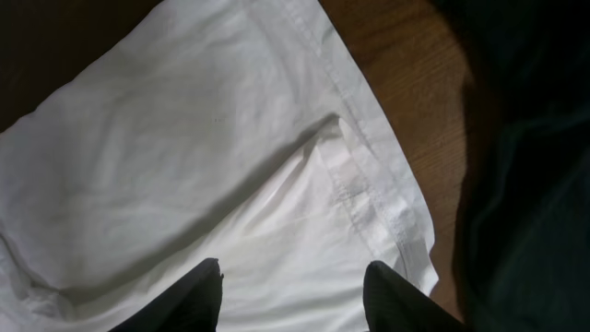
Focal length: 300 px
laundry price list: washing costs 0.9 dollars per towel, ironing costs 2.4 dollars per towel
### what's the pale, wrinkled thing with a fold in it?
a white cloth

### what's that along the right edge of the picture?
some dark green fabric

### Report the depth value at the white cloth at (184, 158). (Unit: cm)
The depth of the white cloth at (184, 158) is 24.2cm.

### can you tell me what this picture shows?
a folded white cloth lies on a brown wooden surface, with dark fabric beside it and two black gripper fingers in front.

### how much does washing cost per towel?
washing costs 0.9 dollars per towel.

